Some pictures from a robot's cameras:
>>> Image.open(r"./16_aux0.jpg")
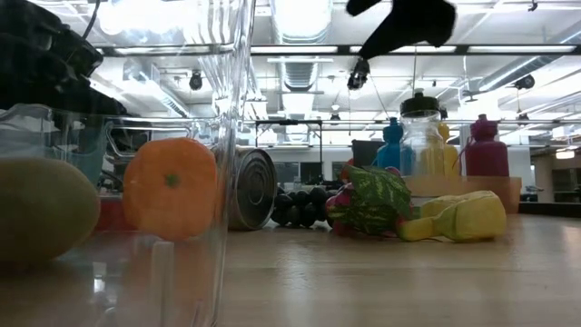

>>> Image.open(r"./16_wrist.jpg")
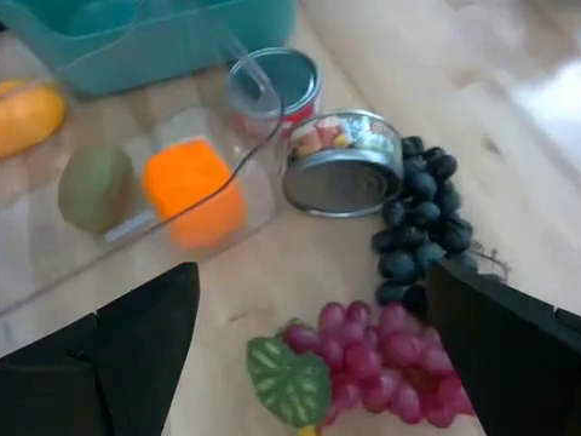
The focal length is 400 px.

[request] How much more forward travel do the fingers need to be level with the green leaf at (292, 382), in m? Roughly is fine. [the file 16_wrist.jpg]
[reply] 0.07
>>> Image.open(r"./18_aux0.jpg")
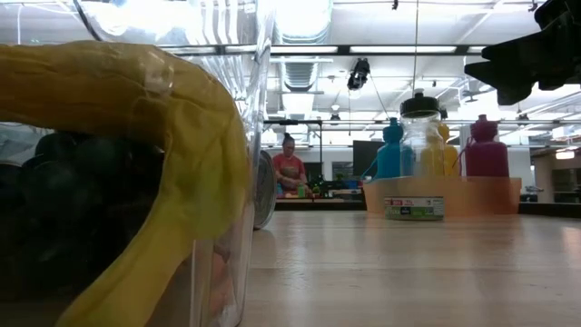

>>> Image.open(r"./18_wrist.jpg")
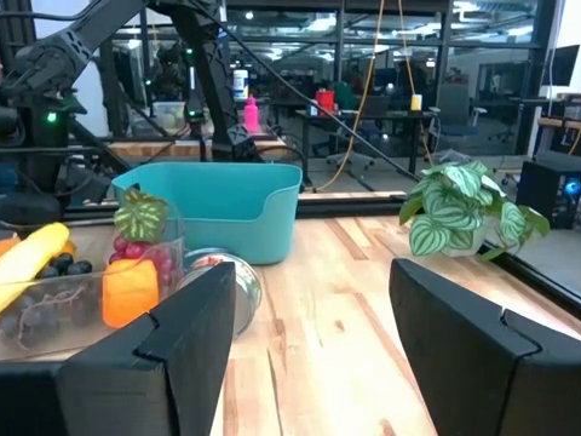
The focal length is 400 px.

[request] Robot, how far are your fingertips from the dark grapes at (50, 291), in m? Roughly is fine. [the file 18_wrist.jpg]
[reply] 0.36
